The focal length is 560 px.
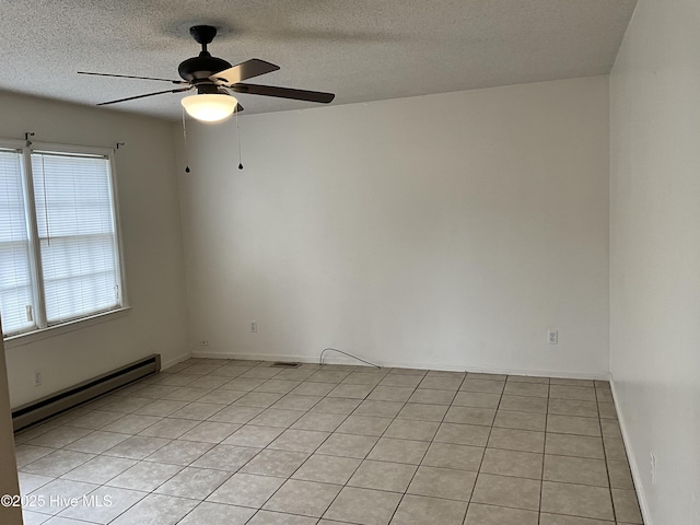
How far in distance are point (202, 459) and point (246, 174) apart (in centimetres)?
295

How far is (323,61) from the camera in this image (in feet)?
11.7

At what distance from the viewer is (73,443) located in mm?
3836

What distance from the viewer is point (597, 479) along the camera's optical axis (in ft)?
9.83

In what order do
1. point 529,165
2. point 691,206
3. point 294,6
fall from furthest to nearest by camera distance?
point 529,165 → point 294,6 → point 691,206

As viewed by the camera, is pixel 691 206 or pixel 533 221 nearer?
pixel 691 206

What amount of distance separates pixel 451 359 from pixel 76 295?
10.7ft

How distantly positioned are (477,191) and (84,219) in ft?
10.9

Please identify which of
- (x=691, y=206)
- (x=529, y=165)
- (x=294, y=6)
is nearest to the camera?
(x=691, y=206)

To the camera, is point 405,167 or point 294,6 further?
point 405,167

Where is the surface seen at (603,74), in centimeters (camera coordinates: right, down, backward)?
(196, -145, -431)

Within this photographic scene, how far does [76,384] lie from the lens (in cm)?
456

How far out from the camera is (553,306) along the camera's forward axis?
4652 millimetres

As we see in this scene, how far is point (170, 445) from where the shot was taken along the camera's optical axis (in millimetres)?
3730

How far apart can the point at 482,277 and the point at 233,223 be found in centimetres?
253

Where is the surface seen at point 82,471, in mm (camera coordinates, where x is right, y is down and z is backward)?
(-1632, 1279, -3396)

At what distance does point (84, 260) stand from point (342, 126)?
8.34ft

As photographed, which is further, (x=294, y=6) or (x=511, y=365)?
(x=511, y=365)

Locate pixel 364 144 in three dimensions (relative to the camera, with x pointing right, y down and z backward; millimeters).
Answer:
(135, -1075, -5086)

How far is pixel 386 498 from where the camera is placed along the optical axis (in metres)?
2.92

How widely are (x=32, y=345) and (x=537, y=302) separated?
401 centimetres

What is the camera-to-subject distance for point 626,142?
332 centimetres

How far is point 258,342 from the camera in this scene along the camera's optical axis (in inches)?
225
